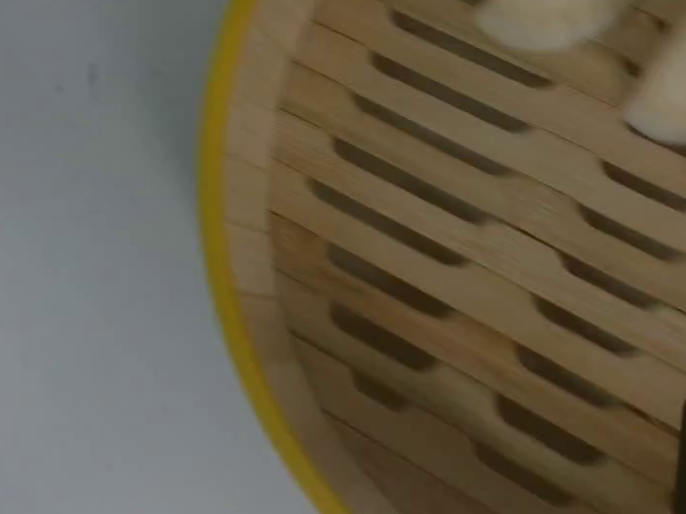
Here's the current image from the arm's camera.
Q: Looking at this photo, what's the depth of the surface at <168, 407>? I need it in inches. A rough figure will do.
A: Approx. 12 inches.
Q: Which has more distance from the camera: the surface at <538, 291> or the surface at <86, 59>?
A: The surface at <86, 59>.
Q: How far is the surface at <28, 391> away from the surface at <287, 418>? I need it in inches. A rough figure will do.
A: Approx. 5 inches.
